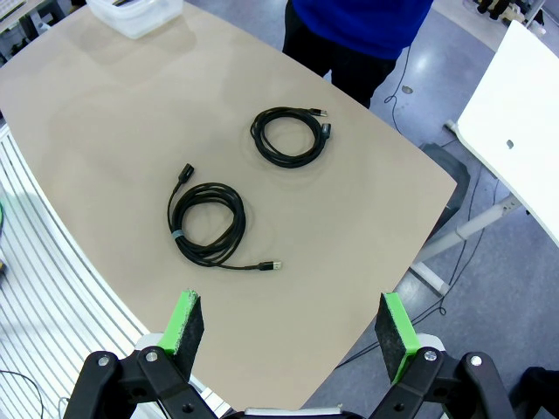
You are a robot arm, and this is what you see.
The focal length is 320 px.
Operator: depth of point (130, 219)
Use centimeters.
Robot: I'd estimate 50.8 centimeters.
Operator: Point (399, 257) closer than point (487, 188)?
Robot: yes
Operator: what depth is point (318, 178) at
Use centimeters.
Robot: Depth: 56.8 centimeters.
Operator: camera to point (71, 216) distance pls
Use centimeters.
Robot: Roughly 49.8 centimeters.
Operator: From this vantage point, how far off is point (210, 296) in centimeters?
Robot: About 47.7 centimeters.
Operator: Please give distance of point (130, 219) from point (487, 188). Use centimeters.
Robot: Just about 194.8 centimeters.
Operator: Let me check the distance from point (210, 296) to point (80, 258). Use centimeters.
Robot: approx 35.0 centimeters
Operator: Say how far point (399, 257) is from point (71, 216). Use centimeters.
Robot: I'd say 59.7 centimeters.
